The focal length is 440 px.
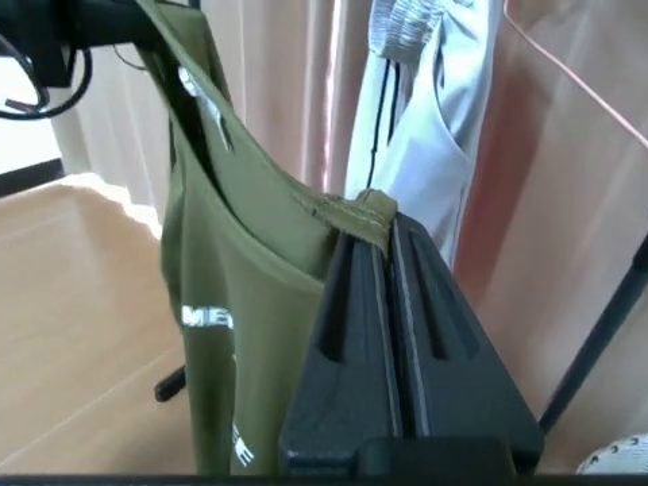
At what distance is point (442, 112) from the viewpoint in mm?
338

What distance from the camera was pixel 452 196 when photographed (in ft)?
1.268

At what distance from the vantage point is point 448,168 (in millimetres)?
362

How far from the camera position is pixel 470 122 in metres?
0.347

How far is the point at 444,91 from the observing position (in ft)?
1.090
